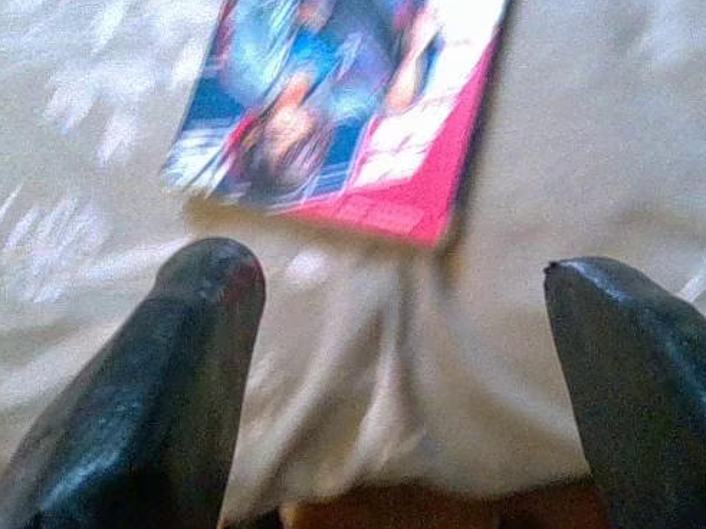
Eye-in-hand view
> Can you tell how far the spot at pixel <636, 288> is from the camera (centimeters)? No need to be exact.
Around 8 centimeters
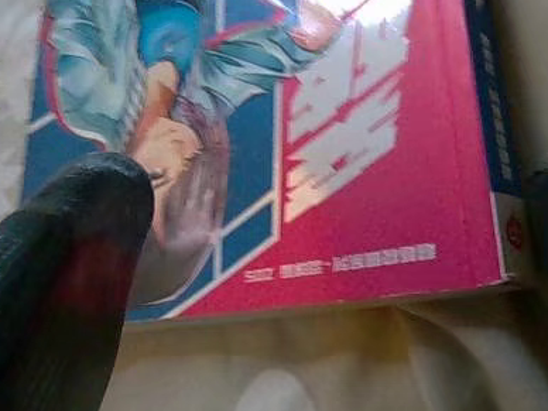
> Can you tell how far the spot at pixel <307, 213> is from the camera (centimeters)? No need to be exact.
Around 12 centimeters
